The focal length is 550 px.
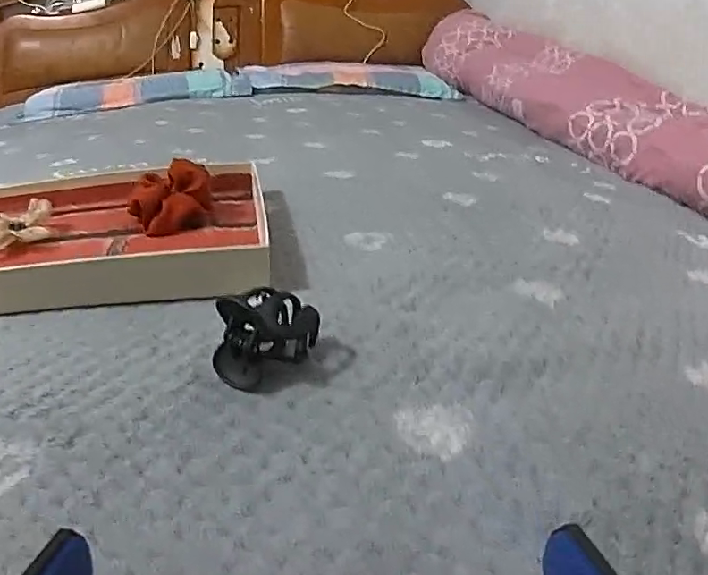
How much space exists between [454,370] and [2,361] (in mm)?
257

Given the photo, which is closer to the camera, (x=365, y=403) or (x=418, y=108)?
(x=365, y=403)

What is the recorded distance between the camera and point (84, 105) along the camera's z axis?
135.1 centimetres

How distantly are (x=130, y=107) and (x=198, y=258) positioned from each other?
3.978ft

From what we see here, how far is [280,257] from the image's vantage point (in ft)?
1.34

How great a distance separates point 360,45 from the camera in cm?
179.1

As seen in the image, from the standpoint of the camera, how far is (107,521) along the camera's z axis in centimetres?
18.2

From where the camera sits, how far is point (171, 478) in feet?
0.67

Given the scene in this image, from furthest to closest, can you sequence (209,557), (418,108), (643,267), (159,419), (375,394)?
1. (418,108)
2. (643,267)
3. (375,394)
4. (159,419)
5. (209,557)

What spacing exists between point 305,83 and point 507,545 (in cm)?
150.5

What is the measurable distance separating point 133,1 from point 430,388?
76.98 inches

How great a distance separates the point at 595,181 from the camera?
0.72 metres

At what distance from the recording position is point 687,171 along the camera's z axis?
659 millimetres

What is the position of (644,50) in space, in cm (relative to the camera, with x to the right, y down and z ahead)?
(63.1, -53.4, 100.3)

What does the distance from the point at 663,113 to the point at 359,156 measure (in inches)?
21.80

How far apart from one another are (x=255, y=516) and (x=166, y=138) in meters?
0.84

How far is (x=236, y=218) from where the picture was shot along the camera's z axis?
0.49 m

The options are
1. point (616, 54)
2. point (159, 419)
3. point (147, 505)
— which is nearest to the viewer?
point (147, 505)

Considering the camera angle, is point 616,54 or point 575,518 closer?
point 575,518

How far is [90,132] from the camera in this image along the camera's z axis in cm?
102.2

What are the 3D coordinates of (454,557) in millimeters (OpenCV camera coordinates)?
(37, 93, 174)

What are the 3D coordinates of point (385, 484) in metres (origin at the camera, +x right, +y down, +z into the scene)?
(0.013, 0.077, 0.209)

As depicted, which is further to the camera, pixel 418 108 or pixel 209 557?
pixel 418 108
